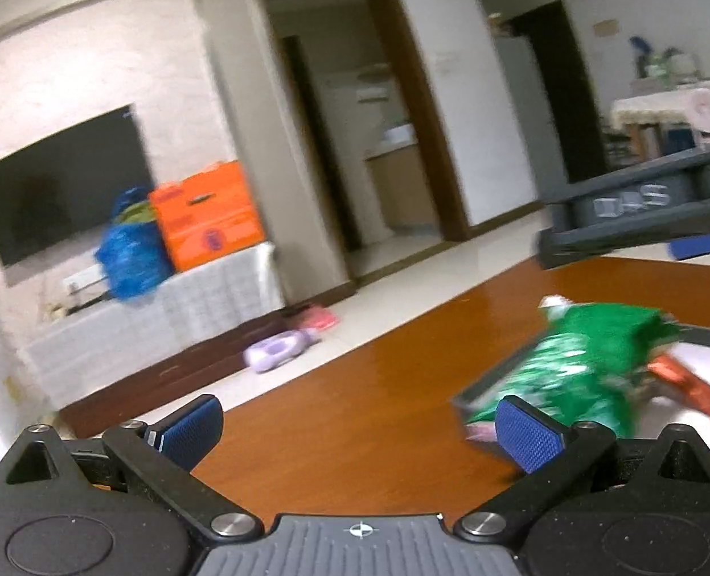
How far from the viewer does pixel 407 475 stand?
1.070 feet

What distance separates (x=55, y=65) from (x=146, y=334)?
64.89 inches

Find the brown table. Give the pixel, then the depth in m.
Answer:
(352,397), 0.478 m

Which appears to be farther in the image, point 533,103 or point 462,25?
point 533,103

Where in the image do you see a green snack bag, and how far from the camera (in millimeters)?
[574, 363], 237 millimeters

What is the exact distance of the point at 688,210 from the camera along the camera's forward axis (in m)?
0.10

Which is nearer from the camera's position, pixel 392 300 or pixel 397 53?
pixel 392 300

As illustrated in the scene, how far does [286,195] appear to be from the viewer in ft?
7.84

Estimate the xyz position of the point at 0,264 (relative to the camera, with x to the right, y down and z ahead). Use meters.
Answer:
(-1.891, -0.138, 1.692)

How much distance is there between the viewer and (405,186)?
3698 millimetres

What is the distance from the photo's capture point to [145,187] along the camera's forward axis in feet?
6.69

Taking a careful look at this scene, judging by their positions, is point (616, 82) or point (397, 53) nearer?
point (397, 53)

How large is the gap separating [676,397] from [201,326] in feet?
6.09

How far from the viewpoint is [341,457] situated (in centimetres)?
37.5

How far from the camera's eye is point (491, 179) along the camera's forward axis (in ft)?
10.29

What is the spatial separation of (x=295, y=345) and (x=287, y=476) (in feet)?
5.01

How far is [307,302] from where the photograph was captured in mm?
2513

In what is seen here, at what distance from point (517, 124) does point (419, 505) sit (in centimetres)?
356.6

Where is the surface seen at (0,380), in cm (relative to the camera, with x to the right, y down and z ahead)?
(-173.2, 43.6, 151.0)
